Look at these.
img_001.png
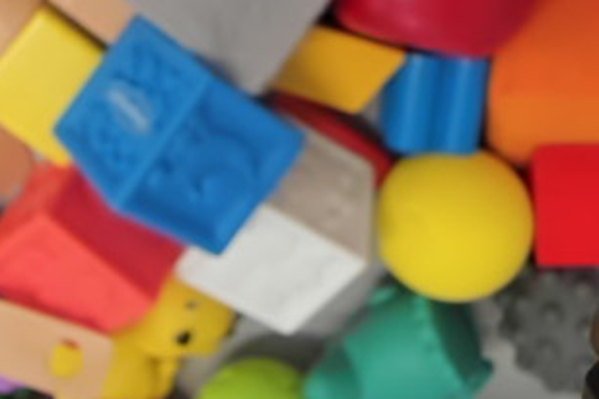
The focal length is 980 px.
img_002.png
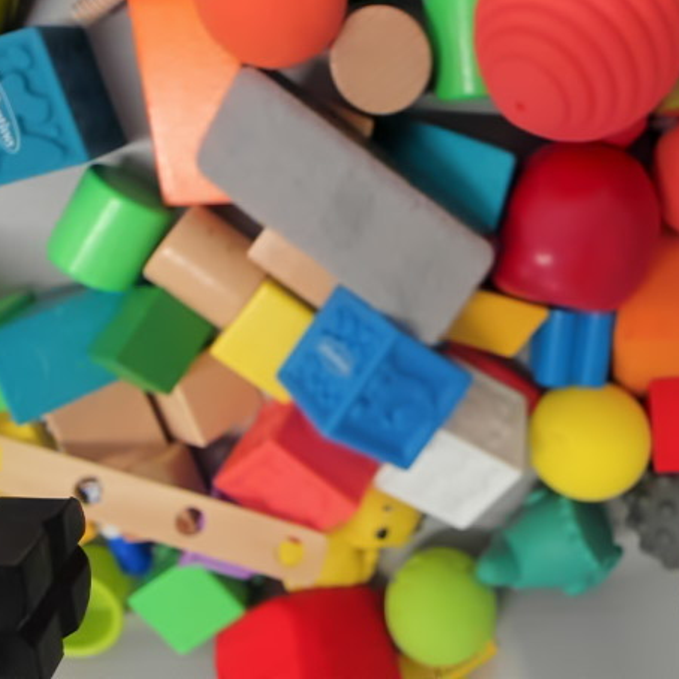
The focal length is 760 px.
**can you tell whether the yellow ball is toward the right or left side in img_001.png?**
right

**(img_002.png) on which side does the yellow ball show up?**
right

